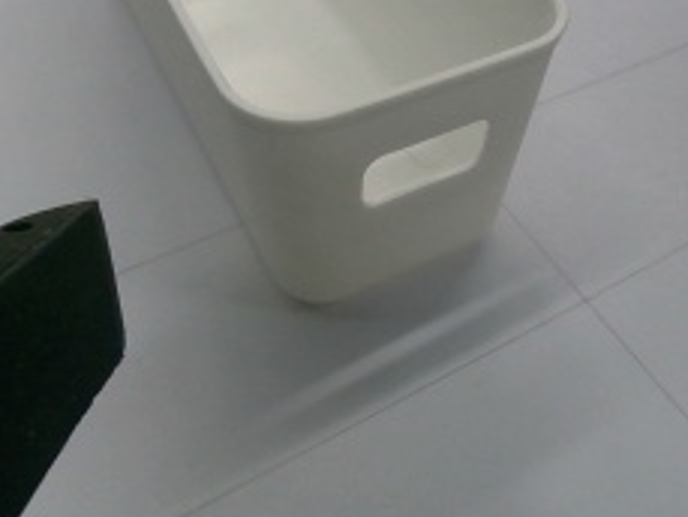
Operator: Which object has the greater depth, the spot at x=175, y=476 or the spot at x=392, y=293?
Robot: The spot at x=392, y=293 is further away.
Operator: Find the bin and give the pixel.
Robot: x=362, y=67
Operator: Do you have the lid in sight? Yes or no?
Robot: No
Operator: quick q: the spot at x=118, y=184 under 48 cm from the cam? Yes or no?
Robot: Yes
